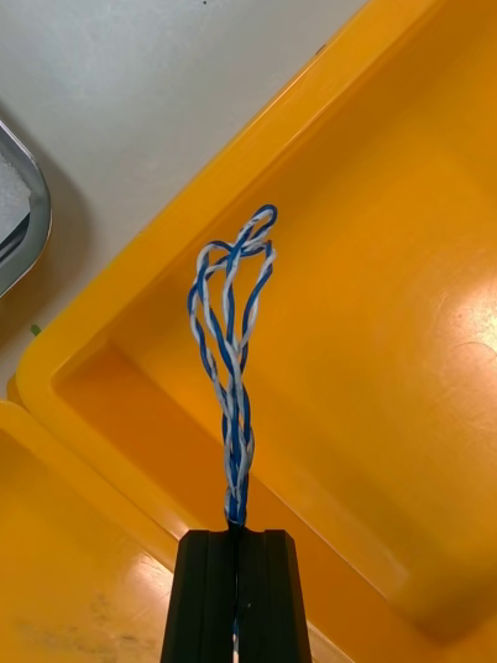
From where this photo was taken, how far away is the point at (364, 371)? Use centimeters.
27.2 centimeters
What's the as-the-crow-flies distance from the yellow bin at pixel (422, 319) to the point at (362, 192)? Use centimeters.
7.5 centimeters
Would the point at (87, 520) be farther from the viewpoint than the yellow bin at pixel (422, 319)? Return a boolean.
true
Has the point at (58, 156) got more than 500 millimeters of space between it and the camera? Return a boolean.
false
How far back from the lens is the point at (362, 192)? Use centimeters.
24.2 centimeters
